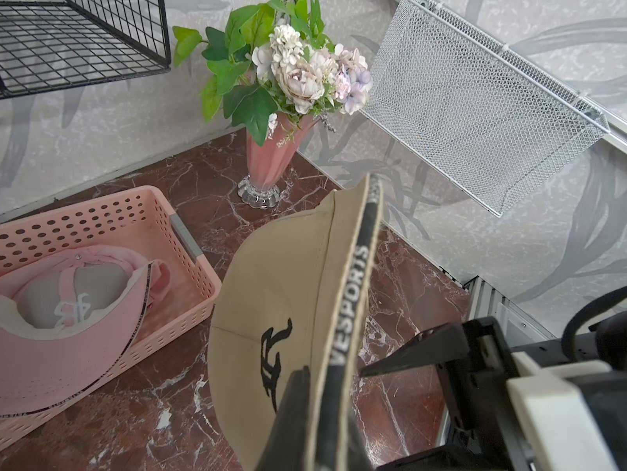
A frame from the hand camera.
The estimated depth of the surface at (457,294) from the camera is sixty-three centimetres.
From where the picture was taken, the pink perforated basket at (62,220) is about thirty-six centimetres away.
From the lens, the surface at (52,15) is about twenty-eight centimetres away.
The surface at (402,69) has a depth from the camera of fifty-five centimetres.
Between the surface at (175,274) and the surface at (35,442), the nearer to the camera turns out to be the surface at (35,442).
The estimated depth of the surface at (472,90) from the camera is fifty centimetres.
The surface at (131,111) lies at roughly forty-nine centimetres from the camera.
